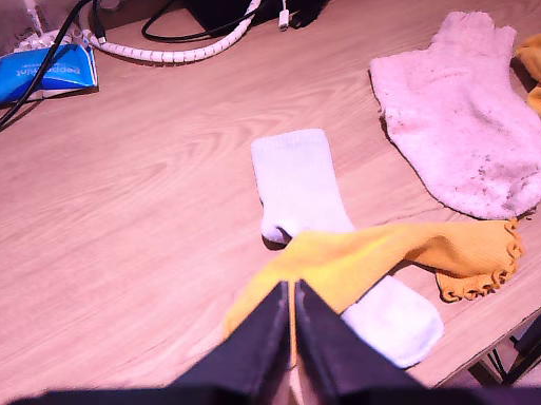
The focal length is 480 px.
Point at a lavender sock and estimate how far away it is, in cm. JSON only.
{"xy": [300, 191], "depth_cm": 40.9}
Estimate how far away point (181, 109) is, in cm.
49.2
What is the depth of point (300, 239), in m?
0.340
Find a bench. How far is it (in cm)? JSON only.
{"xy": [111, 250], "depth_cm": 37.7}
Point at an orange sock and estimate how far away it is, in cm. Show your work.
Location: (373, 254)
Edges: (245, 288), (521, 243)
Apparent size = sqrt((521 - 245)**2 + (288 - 243)**2) = 280 px
Real size ~ 20.0 cm
Distance from the camera = focal length * real size / apparent size = 480 * 20.0 / 280 = 34.3 cm
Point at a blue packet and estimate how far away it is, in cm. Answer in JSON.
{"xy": [31, 75], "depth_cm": 49.2}
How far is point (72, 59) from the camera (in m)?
0.521
